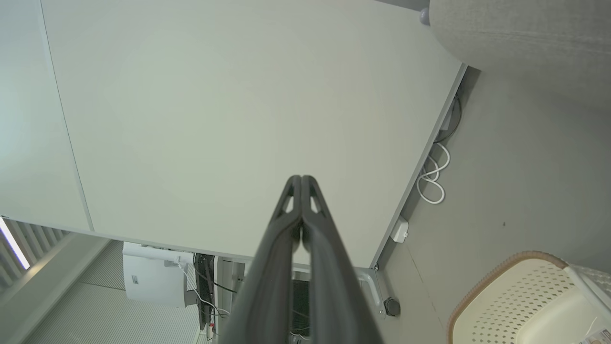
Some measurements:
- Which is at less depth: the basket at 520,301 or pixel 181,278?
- the basket at 520,301
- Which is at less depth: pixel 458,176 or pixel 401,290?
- pixel 458,176
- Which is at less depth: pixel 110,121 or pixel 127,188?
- pixel 110,121
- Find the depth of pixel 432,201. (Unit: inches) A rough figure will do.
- 31 in
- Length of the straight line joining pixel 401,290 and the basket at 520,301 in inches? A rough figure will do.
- 22 in
